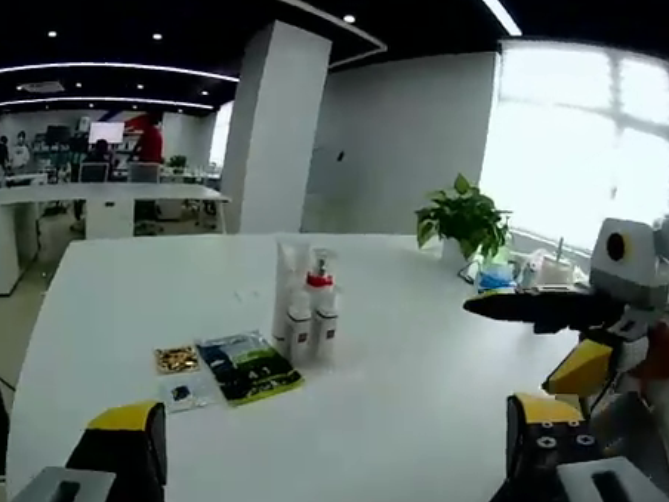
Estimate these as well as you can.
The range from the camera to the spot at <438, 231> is 46.8 in.
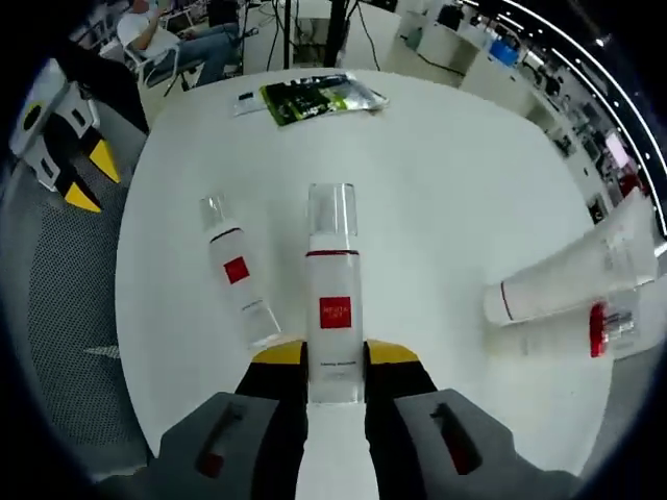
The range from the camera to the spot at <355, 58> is 50.9 in.
